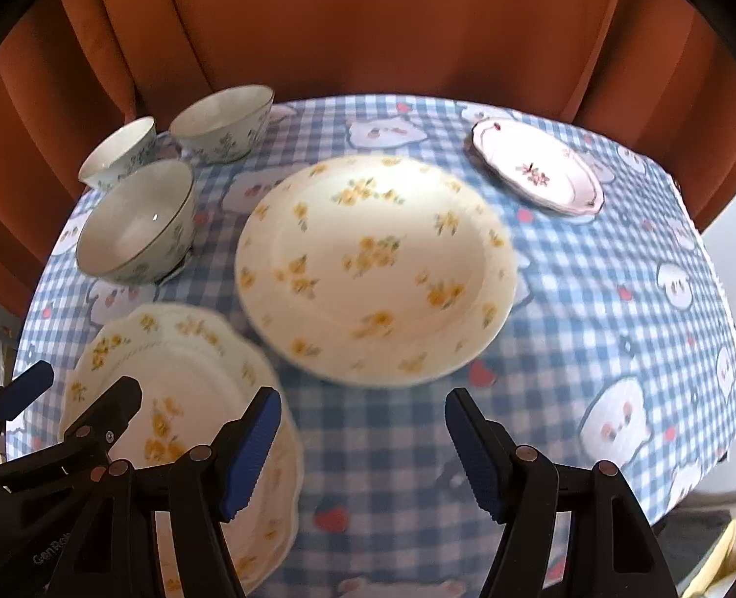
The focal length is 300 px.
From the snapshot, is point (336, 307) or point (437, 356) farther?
point (336, 307)

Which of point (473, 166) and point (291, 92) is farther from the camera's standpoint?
point (291, 92)

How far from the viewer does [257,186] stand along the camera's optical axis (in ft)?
0.950

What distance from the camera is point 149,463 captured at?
154 mm

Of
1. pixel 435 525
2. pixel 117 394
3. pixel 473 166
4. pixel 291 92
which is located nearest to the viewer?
pixel 117 394

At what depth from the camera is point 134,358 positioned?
0.595ft

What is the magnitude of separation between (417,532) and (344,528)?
4.8 cm

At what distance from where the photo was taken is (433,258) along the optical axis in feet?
0.772

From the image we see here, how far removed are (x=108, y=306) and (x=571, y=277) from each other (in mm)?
459

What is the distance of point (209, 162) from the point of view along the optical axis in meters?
0.292

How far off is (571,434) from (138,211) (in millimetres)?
425

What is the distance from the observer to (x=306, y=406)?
189 millimetres

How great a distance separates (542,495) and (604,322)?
253mm

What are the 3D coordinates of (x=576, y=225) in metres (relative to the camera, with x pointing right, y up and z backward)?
(0.240, 0.089, -0.281)

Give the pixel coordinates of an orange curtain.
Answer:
[365, 34]

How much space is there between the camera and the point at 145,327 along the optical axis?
0.591ft

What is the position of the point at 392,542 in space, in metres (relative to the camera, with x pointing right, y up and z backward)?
(0.017, -0.155, -0.146)

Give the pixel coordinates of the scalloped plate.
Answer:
[178, 396]

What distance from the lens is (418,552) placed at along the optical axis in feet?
0.467

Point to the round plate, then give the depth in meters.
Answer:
(374,269), 0.232 meters
